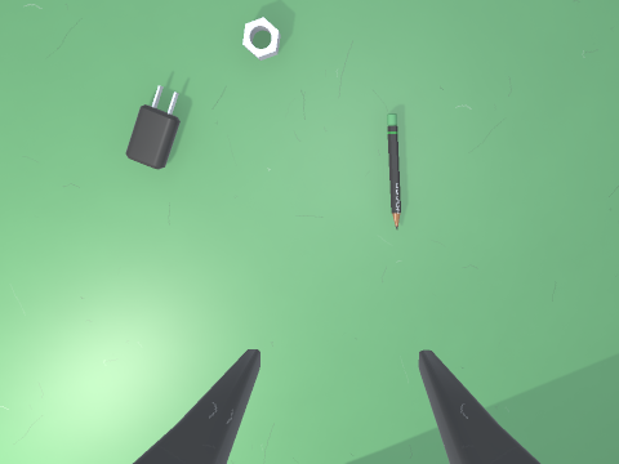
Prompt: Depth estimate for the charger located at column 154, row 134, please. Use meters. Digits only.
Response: 0.36

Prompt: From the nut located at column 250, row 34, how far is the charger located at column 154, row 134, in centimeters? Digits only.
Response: 11

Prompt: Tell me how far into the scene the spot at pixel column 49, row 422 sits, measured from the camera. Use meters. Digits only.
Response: 0.43

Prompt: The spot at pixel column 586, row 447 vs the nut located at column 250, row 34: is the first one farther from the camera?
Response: yes

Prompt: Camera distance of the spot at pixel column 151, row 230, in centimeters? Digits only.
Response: 39

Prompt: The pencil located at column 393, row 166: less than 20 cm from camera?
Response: no

